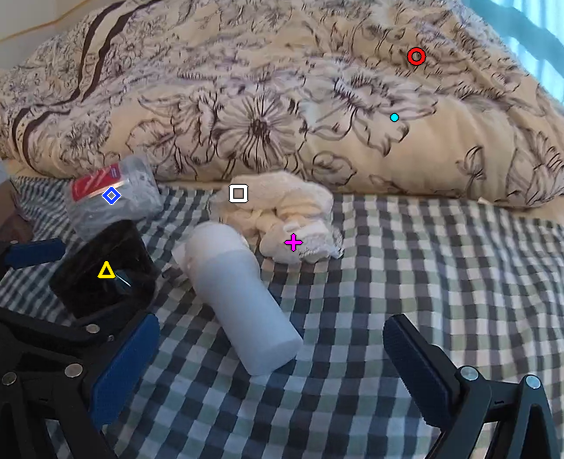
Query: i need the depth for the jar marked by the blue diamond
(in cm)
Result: Around 19.7 cm.
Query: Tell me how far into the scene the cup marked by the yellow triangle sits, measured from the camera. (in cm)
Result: Around 14.5 cm.
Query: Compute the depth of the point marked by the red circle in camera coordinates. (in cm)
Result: Around 24.3 cm.
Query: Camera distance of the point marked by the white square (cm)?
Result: Around 18.7 cm.
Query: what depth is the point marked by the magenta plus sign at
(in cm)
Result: Around 15.6 cm.
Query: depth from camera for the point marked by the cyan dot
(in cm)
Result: Around 20.7 cm.
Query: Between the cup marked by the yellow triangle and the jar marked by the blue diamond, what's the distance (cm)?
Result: Around 8.3 cm.
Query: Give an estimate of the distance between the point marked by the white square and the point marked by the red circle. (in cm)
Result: Around 26.8 cm.
